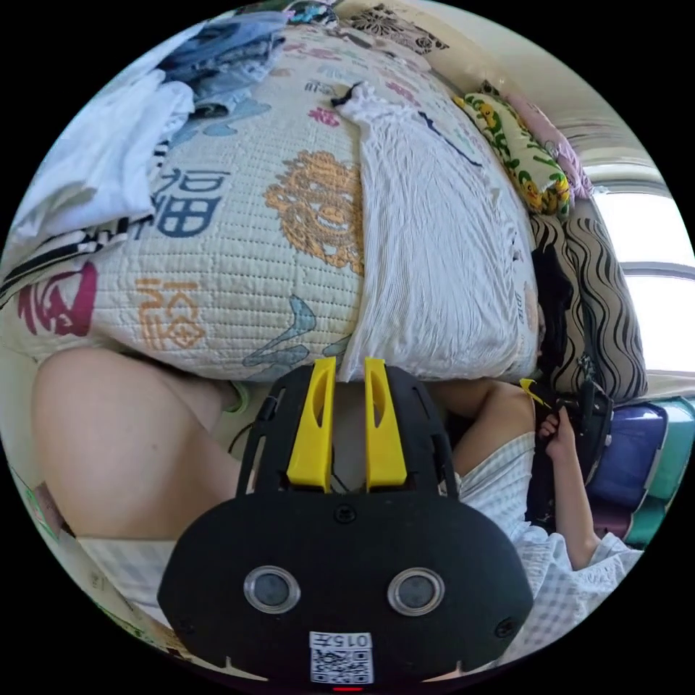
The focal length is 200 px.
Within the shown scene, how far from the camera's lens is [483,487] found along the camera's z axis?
0.255 metres

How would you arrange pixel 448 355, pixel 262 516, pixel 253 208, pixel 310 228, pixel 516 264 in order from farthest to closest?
pixel 516 264, pixel 448 355, pixel 310 228, pixel 253 208, pixel 262 516

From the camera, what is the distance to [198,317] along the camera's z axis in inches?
5.00

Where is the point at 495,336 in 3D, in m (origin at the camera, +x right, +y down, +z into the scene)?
(0.258, -0.033, 0.310)

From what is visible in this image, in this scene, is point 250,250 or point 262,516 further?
point 250,250

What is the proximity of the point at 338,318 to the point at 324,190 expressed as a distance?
0.433ft

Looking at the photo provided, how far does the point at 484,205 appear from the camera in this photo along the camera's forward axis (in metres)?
0.319

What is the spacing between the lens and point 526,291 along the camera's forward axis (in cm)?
45.9

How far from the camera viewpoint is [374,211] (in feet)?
0.603

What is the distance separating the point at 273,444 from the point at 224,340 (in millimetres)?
116

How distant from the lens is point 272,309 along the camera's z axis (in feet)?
0.486

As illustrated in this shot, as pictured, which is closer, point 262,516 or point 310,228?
point 262,516

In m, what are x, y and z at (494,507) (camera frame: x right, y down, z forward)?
(0.232, 0.246, 0.221)

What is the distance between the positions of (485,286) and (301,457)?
0.368 meters

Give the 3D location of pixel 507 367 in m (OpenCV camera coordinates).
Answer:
(0.360, 0.029, 0.388)

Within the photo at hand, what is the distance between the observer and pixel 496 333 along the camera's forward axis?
12.26 inches

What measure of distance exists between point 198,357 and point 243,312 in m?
0.064

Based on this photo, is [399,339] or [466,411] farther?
[466,411]

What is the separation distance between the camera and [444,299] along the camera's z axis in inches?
9.18

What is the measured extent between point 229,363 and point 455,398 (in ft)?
1.559

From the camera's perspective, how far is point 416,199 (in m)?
0.219

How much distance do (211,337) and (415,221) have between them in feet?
0.843

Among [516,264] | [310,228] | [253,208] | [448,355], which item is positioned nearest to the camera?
[253,208]
